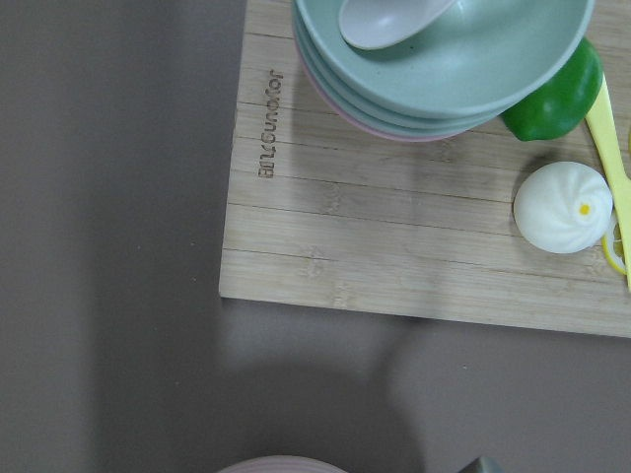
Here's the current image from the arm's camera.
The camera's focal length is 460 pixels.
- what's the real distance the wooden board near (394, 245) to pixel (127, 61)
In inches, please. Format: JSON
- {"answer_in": 8.8}
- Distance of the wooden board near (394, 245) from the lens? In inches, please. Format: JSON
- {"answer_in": 12.3}
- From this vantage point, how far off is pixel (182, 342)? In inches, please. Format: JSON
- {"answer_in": 13.0}
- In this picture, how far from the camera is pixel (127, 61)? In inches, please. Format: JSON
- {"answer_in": 12.3}
